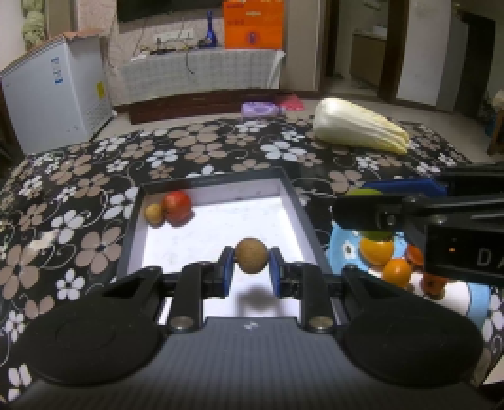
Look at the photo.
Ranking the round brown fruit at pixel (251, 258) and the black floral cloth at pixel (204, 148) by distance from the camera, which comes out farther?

the black floral cloth

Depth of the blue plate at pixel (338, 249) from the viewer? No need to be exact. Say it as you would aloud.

two hundred thirteen millimetres

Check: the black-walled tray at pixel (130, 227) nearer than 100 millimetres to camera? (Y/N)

N

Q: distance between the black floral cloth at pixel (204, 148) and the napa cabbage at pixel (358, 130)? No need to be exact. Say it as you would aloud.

two hundred seventy-two millimetres

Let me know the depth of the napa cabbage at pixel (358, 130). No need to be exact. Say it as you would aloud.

three hundred seventy-one millimetres

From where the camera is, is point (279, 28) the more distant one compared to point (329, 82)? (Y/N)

N

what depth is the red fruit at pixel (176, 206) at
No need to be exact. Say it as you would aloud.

two hundred forty-eight millimetres

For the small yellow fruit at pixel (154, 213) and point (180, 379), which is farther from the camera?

the small yellow fruit at pixel (154, 213)

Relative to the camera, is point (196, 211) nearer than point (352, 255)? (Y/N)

N

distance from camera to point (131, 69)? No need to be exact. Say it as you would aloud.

one thousand three hundred twenty-five millimetres

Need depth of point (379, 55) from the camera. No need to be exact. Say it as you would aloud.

two thousand two hundred eight millimetres

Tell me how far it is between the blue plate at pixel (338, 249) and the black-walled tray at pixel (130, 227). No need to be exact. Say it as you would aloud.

two hundred seven millimetres

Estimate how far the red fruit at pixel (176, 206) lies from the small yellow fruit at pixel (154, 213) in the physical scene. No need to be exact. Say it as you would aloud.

twenty-nine millimetres

